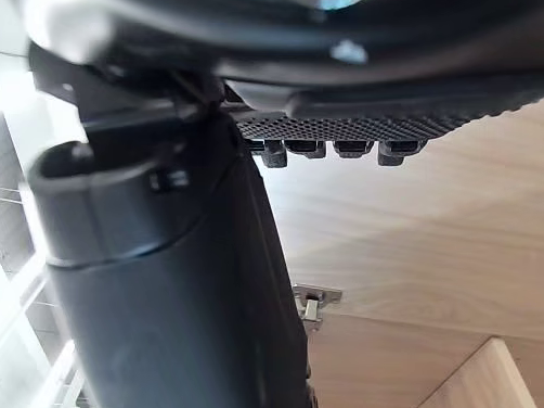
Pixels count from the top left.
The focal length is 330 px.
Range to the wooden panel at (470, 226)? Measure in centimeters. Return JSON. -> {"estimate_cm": 28.6}
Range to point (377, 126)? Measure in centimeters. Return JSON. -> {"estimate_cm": 8.1}
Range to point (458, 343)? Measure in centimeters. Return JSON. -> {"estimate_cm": 36.7}
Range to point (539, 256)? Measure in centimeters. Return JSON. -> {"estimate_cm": 30.0}
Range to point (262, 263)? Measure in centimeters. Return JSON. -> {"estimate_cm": 6.7}
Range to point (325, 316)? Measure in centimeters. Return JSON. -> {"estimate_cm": 34.7}
